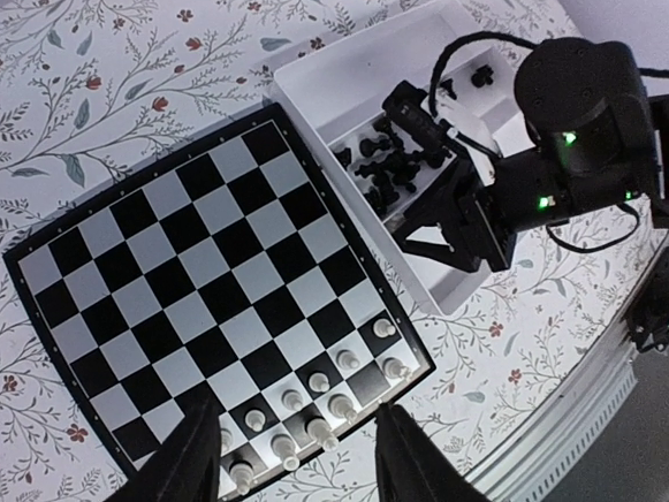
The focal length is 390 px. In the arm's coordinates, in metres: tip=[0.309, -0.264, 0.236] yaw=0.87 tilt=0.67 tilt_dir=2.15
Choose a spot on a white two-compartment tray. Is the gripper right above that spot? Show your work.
White two-compartment tray: at (332, 91)
Where the gripper would land: (241, 340)
Gap right in the image ≈ 0.083 m
Gap up in the image ≈ 0.230 m
Image right, in the arm's axes = (cos(yaw), sin(yaw)) = (cos(0.87), sin(0.87)) = (0.645, 0.764)
Image up, in the arm's axes = (-sin(yaw), cos(yaw)) = (-0.764, 0.645)
Move = gap right × image right + gap up × image up = 0.083 × (0.645, 0.764) + 0.230 × (-0.764, 0.645) = (-0.122, 0.212) m
Goal = tip + move = (0.309, -0.264) + (-0.122, 0.212) = (0.187, -0.052) m
Distance to move = √((-0.122)² + 0.212²) = 0.245 m
Lined up (within 0.02 m)? 0.245 ≥ 0.02, so no
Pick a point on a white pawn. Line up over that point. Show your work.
White pawn: at (283, 447)
Where the gripper would land: (241, 340)
Gap right in the image ≈ 0.033 m
Gap up in the image ≈ -0.090 m
Image right, in the arm's axes = (cos(yaw), sin(yaw)) = (cos(0.87), sin(0.87)) = (0.645, 0.764)
Image up, in the arm's axes = (-sin(yaw), cos(yaw)) = (-0.764, 0.645)
Move = gap right × image right + gap up × image up = 0.033 × (0.645, 0.764) + (-0.090) × (-0.764, 0.645) = (0.090, -0.033) m
Goal = tip + move = (0.309, -0.264) + (0.090, -0.033) = (0.399, -0.297) m
Distance to move = √(0.090² + (-0.033)²) = 0.096 m
Already lined up (within 0.02 m)? 0.096 ≥ 0.02, so no
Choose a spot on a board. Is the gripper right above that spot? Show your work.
Board: at (220, 278)
Where the gripper would land: (241, 340)
Gap right in the image ≈ -0.016 m
Gap up in the image ≈ 0.049 m
Image right, in the arm's axes = (cos(yaw), sin(yaw)) = (cos(0.87), sin(0.87)) = (0.645, 0.764)
Image up, in the arm's axes = (-sin(yaw), cos(yaw)) = (-0.764, 0.645)
Move = gap right × image right + gap up × image up = -0.016 × (0.645, 0.764) + 0.049 × (-0.764, 0.645) = (-0.048, 0.019) m
Goal = tip + move = (0.309, -0.264) + (-0.048, 0.019) = (0.261, -0.245) m
Distance to move = √((-0.048)² + 0.019²) = 0.052 m
Lined up (within 0.02 m)? 0.052 ≥ 0.02, so no
